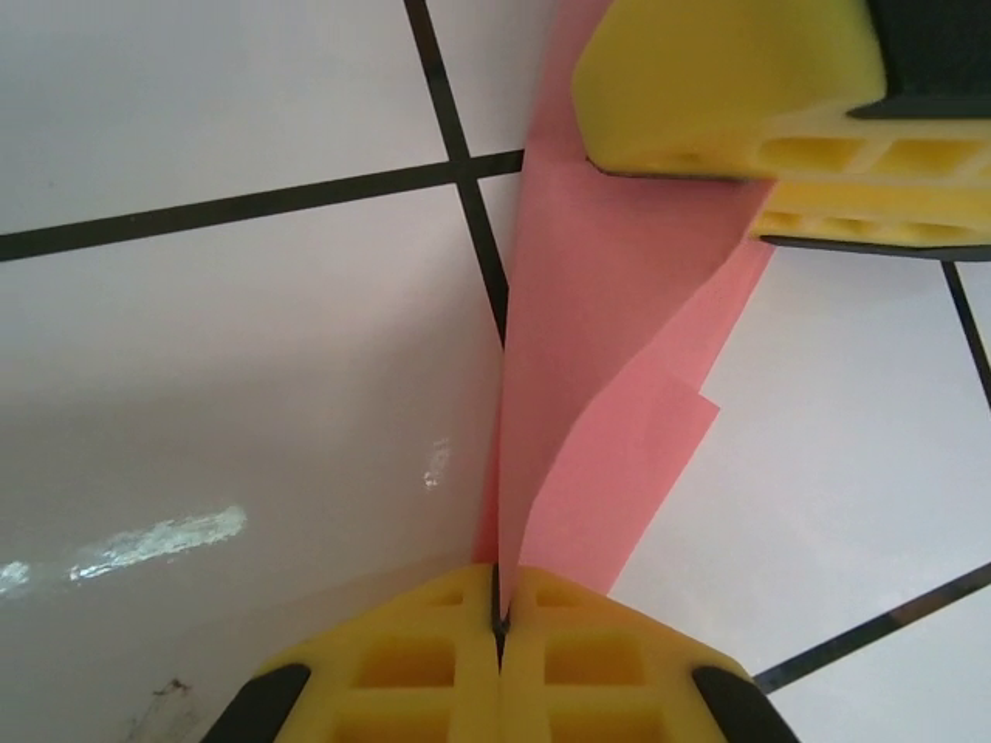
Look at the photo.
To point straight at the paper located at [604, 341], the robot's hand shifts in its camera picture up.
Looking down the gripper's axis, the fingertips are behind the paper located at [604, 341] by 2.3 cm.
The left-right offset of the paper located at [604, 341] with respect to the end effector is 1.7 cm to the right.
